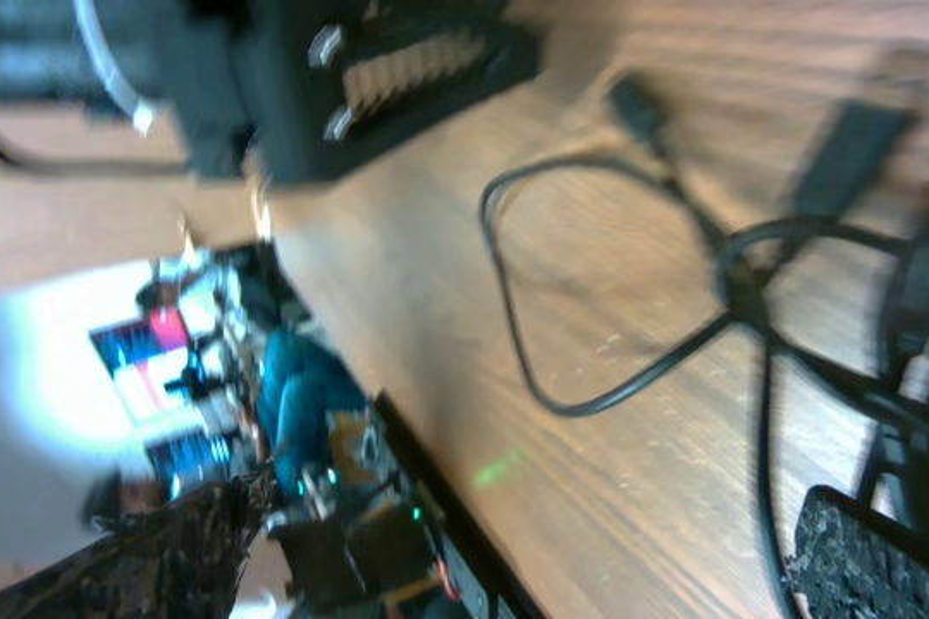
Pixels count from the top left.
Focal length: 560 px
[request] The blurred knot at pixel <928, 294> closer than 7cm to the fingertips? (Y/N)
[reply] N
